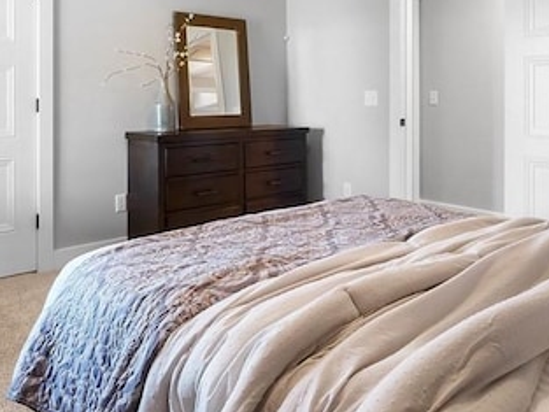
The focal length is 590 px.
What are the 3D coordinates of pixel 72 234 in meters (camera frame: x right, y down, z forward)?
(-1.33, 0.18, 3.78)

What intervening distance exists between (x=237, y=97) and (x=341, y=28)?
3.11 feet

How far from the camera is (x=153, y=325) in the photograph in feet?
4.21

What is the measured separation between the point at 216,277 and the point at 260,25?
3.60 metres

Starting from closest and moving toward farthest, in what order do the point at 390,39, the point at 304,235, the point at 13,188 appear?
the point at 304,235
the point at 13,188
the point at 390,39

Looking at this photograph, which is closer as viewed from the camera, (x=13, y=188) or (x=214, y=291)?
(x=214, y=291)

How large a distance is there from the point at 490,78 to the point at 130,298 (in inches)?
180

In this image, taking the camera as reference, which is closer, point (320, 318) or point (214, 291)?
point (320, 318)

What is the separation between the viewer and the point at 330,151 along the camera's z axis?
15.3 feet

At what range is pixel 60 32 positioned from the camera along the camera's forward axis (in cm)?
354

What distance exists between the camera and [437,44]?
18.0 ft

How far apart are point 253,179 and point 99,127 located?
45.0 inches

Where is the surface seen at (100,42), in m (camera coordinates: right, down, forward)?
(-1.15, -1.08, 3.74)

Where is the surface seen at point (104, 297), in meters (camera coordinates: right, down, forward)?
(-0.44, 0.23, 1.49)

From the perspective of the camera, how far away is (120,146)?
3.92 m

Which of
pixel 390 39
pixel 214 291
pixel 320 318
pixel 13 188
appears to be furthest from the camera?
pixel 390 39

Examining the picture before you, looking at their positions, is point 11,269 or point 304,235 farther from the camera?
point 11,269

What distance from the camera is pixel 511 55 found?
3459 mm

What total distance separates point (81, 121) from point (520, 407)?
3.33m

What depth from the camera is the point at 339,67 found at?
14.8 ft

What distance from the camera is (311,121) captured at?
478 centimetres

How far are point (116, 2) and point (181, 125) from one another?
0.93m

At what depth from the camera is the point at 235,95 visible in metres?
4.45
